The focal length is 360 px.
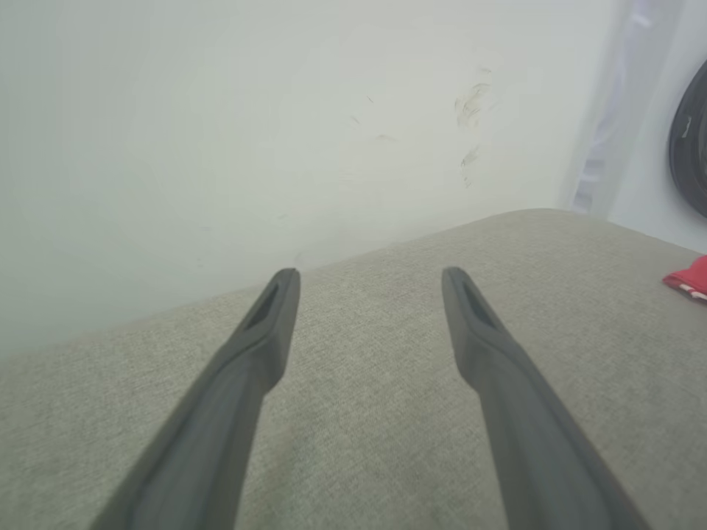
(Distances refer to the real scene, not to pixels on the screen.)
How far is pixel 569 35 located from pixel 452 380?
0.761 metres

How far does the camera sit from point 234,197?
44.2 cm

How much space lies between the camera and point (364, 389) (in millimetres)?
186

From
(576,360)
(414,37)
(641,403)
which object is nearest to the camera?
(641,403)

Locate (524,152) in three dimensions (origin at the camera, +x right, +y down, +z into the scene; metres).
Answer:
(0.355, -0.236, 0.711)

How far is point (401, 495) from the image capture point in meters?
0.139

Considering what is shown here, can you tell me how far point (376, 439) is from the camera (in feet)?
0.527

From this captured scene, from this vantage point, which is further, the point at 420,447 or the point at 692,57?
the point at 692,57

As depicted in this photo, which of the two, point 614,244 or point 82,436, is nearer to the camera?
point 82,436

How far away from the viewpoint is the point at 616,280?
28.8 cm

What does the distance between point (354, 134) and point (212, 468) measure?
48.7 centimetres

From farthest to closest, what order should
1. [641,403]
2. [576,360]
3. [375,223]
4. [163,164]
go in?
[375,223] > [163,164] > [576,360] > [641,403]

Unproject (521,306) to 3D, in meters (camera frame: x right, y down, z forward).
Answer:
(0.121, 0.030, 0.251)

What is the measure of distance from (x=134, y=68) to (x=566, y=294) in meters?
0.429

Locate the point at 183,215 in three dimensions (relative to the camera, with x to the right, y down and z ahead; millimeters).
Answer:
(-190, -57, 419)

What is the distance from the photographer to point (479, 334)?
0.253 feet

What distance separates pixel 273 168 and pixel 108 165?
16.9 centimetres

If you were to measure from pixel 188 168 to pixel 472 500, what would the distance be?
399mm

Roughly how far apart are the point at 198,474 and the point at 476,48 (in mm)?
652

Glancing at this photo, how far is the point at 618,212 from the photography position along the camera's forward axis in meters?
0.824

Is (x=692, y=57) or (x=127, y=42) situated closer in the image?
(x=127, y=42)

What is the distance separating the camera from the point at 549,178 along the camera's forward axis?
79.6 cm

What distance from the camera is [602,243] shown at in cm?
36.0
